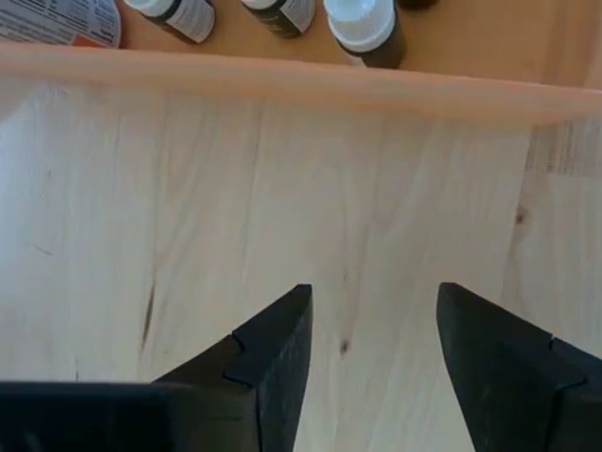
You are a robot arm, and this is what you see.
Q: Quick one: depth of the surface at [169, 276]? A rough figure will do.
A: 17 cm.
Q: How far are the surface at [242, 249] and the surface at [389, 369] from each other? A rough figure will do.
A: 7 cm.
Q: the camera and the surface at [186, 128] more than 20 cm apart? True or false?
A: False.
